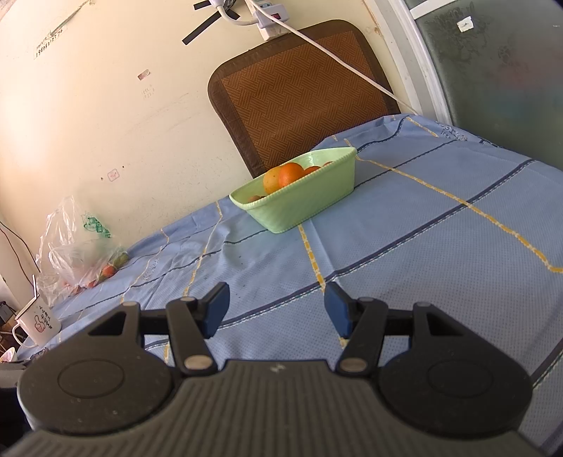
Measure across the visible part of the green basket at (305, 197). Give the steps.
Real span ~ 15.1 cm
Edges: (250, 215), (354, 161)
Apparent span = sqrt((354 - 250)**2 + (215 - 161)**2) = 117 px
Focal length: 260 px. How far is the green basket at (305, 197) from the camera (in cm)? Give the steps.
Depth = focal length * real span / apparent span = 260 * 15.1 / 117 = 33.6 cm
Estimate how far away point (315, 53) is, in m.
0.476
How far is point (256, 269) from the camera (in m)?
0.278
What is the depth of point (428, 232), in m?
0.198
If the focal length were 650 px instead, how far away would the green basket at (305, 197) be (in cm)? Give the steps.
Depth = focal length * real span / apparent span = 650 * 15.1 / 117 = 83.9 cm
